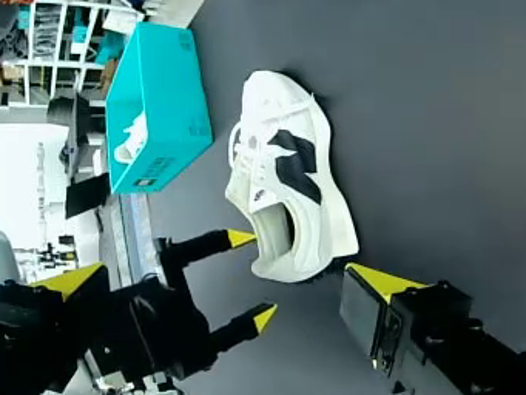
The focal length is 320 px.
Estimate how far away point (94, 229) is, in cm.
196.9
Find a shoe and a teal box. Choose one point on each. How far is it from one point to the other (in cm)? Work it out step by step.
Shoe: at (284, 189), depth ≈ 35.2 cm
Teal box: at (158, 79), depth ≈ 64.0 cm
Gap across the image ≈ 27.8 cm
Depth gap = 64.0 - 35.2 = 28.8 cm
Total distance = √(gap across the image² + depth gap²) = √(27.8² + 28.8²) = 40.0 cm
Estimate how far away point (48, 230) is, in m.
3.766
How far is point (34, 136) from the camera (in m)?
4.449
